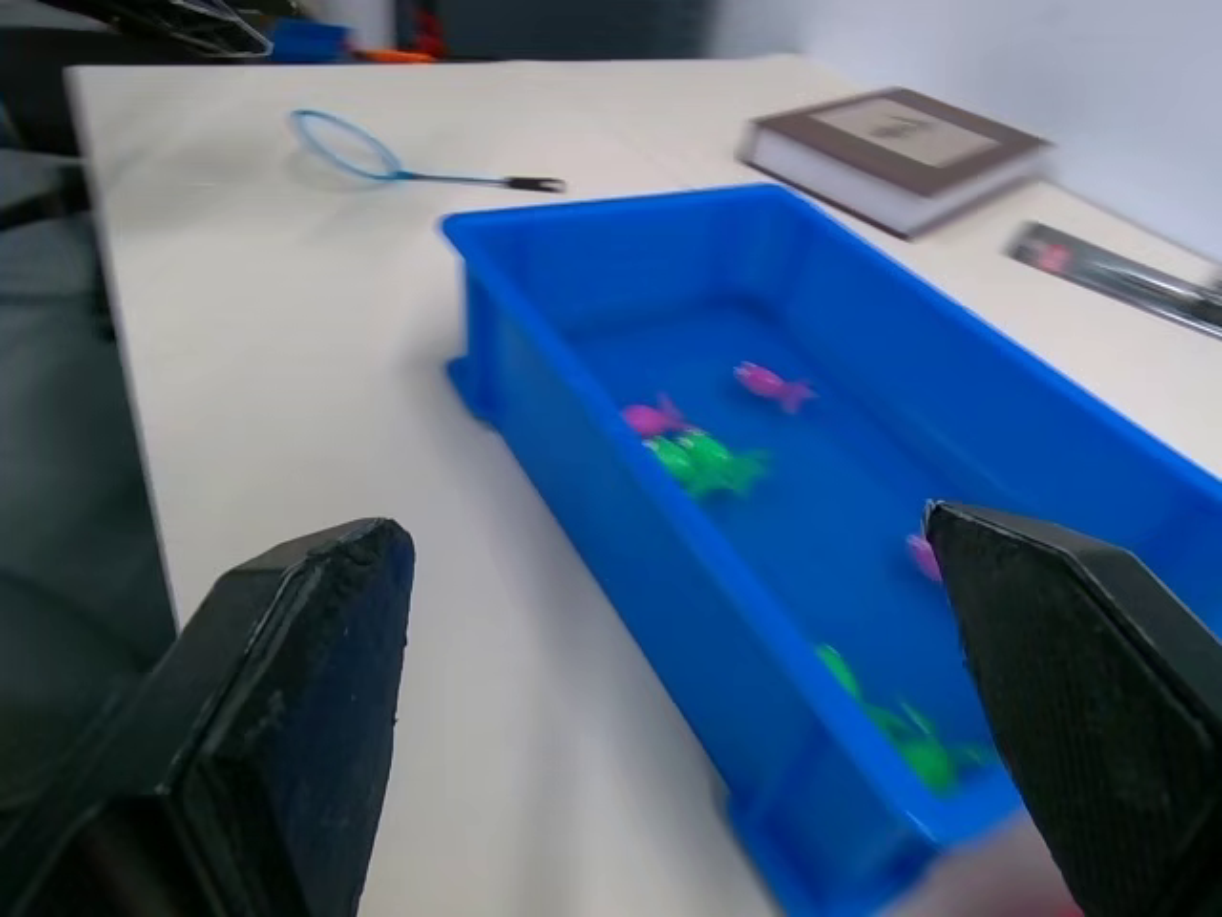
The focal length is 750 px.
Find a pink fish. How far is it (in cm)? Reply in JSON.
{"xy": [757, 381], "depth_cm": 36.3}
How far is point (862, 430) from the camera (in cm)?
35.3
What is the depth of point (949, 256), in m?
0.56
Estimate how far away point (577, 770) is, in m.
0.23
